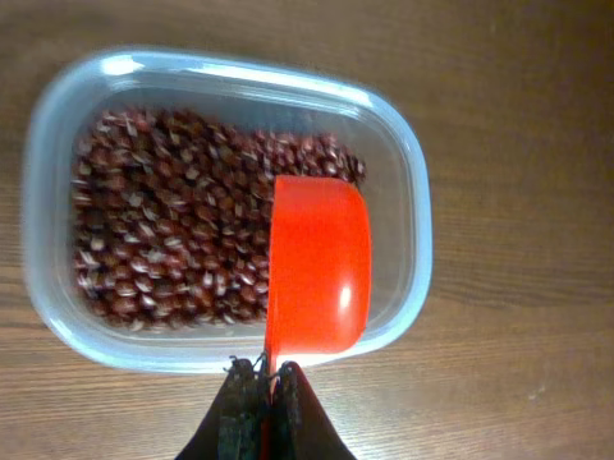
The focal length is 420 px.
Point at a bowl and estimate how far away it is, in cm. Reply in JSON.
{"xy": [257, 96], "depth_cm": 17.7}
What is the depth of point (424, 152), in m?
0.287
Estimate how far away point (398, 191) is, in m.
0.195
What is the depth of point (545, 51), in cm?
34.5
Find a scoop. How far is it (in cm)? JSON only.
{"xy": [320, 225], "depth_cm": 9.7}
